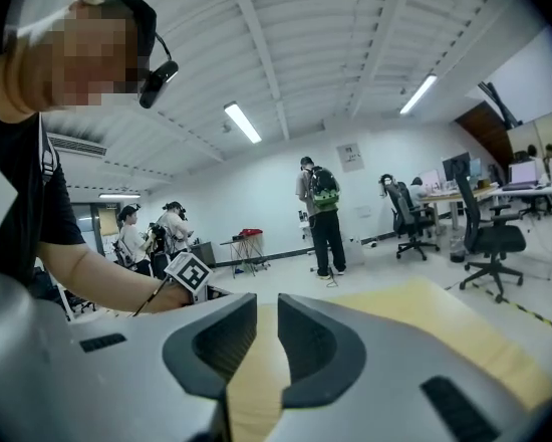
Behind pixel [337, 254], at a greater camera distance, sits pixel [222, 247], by 1.80 m.
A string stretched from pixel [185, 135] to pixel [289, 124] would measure 2.20 m.
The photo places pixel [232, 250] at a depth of 3.68 m.
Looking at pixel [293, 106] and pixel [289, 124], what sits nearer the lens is pixel [293, 106].
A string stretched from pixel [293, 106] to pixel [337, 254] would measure 2.69 m.
